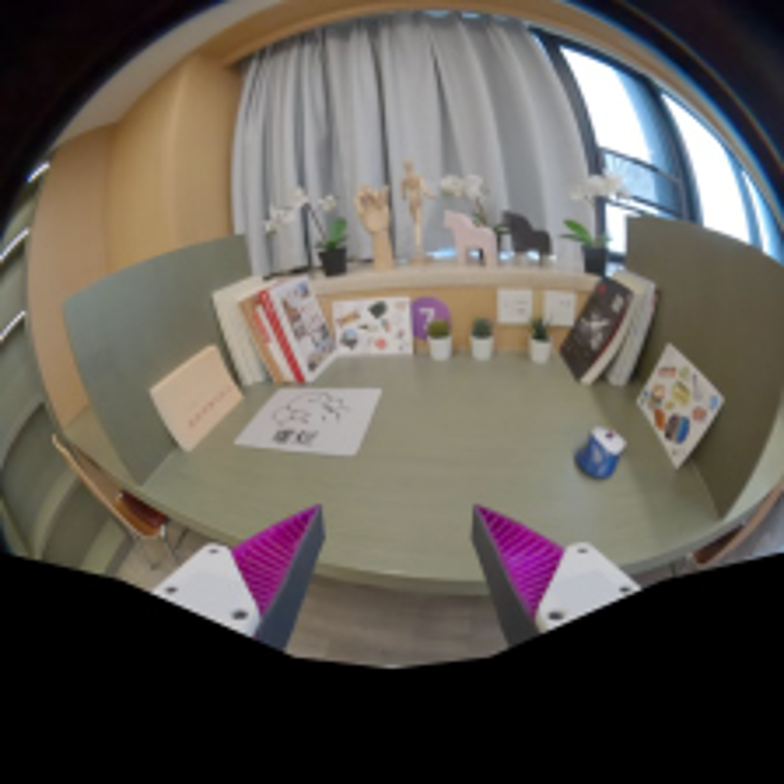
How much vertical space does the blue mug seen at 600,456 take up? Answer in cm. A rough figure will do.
Approximately 4 cm.
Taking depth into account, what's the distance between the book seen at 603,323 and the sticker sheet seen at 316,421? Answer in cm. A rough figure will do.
Approximately 64 cm.
